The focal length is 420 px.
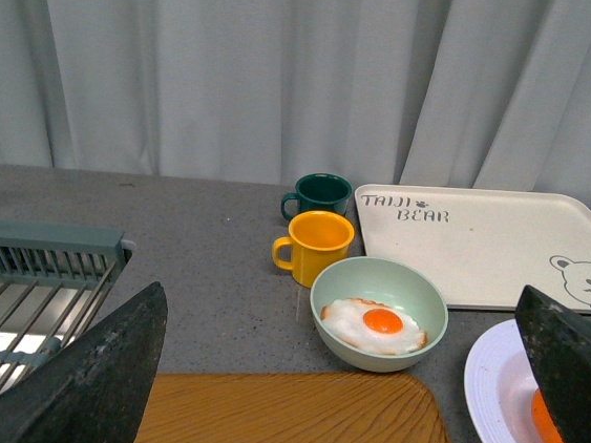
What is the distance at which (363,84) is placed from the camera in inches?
23.60

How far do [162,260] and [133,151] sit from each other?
253mm

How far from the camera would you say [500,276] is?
0.54m

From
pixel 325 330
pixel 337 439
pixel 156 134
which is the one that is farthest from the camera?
pixel 156 134

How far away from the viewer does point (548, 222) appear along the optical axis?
2.131 feet

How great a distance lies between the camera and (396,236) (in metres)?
0.60

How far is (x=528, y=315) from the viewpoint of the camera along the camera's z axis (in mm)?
93

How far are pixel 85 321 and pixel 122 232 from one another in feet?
0.42

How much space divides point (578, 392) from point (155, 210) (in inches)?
24.17

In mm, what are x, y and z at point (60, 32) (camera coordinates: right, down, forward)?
(-323, -260, 573)

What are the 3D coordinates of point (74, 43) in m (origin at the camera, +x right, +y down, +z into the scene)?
(-0.310, -0.249, 0.584)

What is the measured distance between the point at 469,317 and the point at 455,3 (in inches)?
15.29

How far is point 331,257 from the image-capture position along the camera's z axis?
0.47 metres

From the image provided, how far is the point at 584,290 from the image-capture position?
0.52m

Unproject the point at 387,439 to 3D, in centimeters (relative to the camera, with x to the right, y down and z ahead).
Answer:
(7.4, 17.5, 33.5)

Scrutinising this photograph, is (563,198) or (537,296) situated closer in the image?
(537,296)

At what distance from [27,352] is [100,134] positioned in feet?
1.17

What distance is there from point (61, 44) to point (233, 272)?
403 millimetres

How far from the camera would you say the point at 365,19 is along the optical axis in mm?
550

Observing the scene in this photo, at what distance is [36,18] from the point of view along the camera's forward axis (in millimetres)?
596

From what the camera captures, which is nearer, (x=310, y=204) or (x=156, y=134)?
(x=310, y=204)

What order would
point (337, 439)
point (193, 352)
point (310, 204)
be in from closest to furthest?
1. point (337, 439)
2. point (193, 352)
3. point (310, 204)
